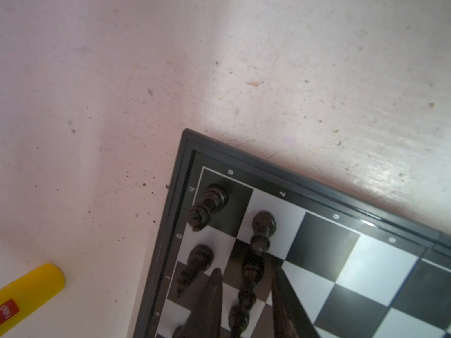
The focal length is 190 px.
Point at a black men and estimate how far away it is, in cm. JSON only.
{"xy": [210, 198], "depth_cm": 9.6}
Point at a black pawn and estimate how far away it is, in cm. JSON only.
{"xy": [252, 272], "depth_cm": 10.1}
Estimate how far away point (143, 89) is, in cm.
11.7
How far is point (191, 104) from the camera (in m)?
0.114
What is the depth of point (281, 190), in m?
0.095
